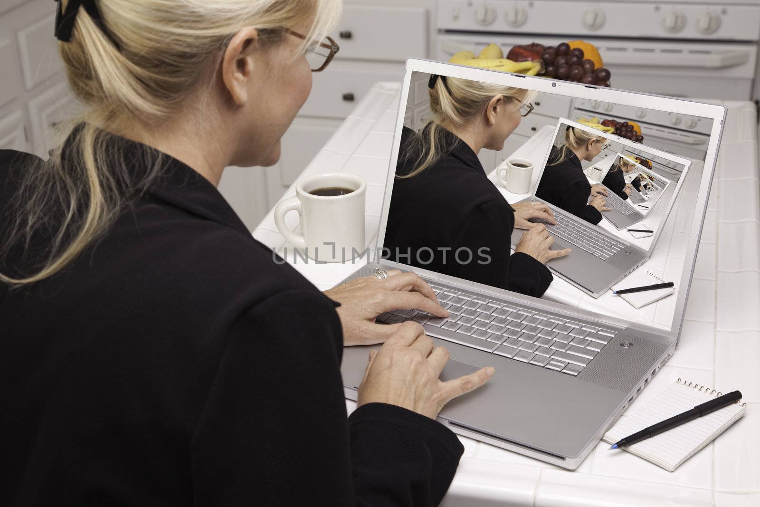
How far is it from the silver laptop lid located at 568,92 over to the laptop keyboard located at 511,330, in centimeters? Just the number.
25.7
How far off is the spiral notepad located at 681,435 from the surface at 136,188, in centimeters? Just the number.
53.7
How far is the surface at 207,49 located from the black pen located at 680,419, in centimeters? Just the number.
54.4
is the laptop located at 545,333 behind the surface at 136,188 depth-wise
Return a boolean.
true
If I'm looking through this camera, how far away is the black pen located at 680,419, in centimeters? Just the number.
108.0
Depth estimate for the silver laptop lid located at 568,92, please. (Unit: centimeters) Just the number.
122.6
